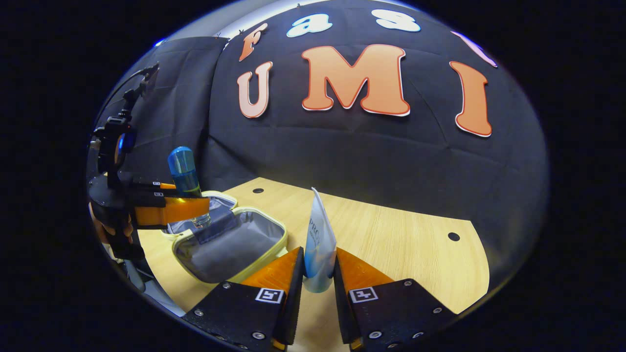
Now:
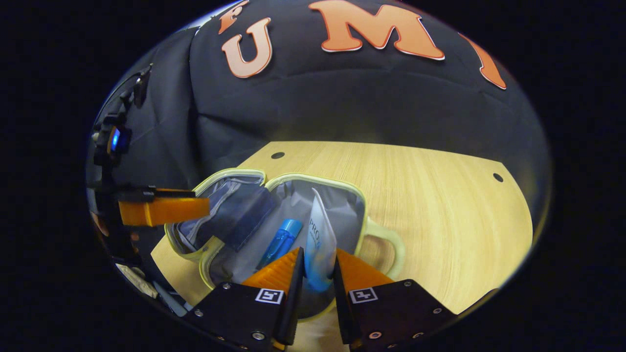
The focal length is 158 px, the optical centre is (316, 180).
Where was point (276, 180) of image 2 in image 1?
[241, 209]
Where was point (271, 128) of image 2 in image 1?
[260, 166]
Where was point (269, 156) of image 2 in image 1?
[251, 189]
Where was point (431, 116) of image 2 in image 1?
[389, 174]
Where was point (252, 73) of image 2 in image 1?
[253, 115]
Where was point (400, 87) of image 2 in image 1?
[362, 146]
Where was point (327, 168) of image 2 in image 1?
[287, 208]
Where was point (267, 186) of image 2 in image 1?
[233, 210]
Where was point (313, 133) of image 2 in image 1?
[290, 177]
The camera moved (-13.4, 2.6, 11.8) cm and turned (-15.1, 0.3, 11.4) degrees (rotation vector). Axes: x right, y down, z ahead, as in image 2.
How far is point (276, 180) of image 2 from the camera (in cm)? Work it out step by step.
In image 1: (241, 209)
Lens distortion: too large to triangulate
Estimated depth: about 33.3 cm
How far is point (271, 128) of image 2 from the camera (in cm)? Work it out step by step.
In image 1: (260, 166)
Lens distortion: too large to triangulate
Estimated depth: about 61.8 cm
